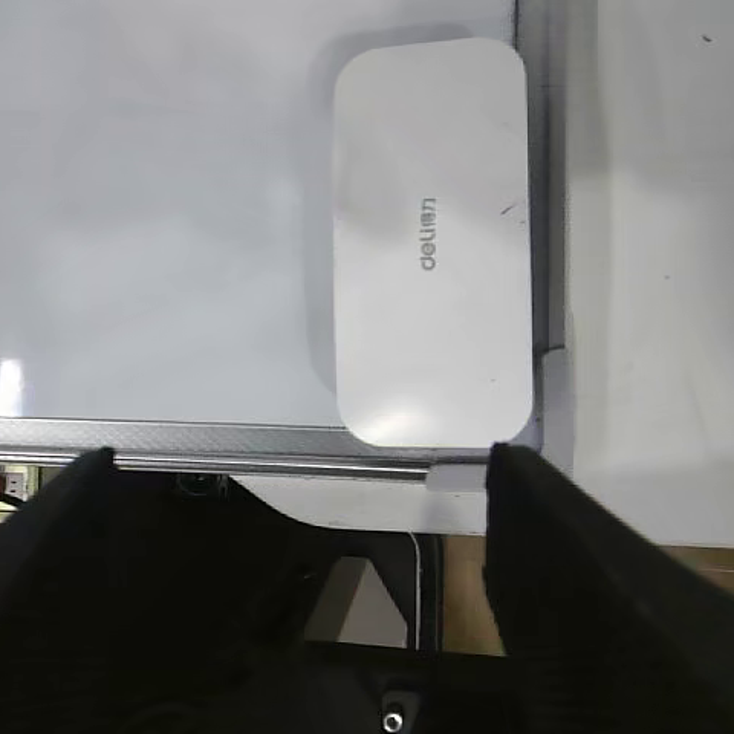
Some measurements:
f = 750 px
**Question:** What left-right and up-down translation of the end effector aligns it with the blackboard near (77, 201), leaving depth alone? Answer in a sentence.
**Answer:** To point right at the blackboard near (77, 201), I need to shift 8.4 cm to the left and 0.1 cm up.

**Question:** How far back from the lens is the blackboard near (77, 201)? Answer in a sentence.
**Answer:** From where the picture was taken, the blackboard near (77, 201) is about 29.4 cm away.

